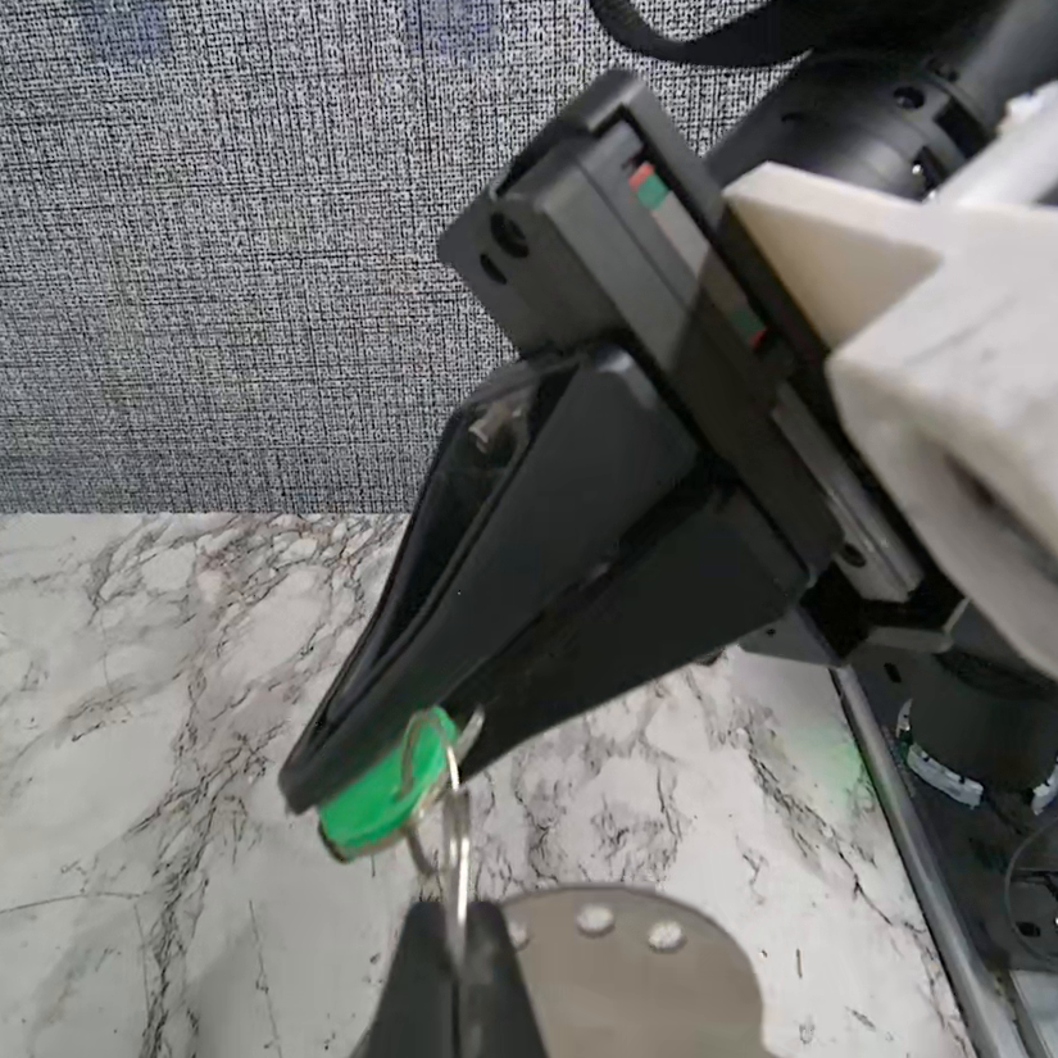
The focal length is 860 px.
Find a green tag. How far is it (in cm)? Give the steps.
Pixel: (378, 800)
Opposite edges: (331, 847), (456, 726)
Size in pixels = √((456 - 331)² + (847 - 726)²) = 174 px
Real size ≈ 2.4 cm
Distance from the camera = focal length · real size / size in pixels = 860 · 2.4 / 174 = 11.9 cm
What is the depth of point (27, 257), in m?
0.701
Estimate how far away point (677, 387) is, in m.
0.123
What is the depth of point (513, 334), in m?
0.162
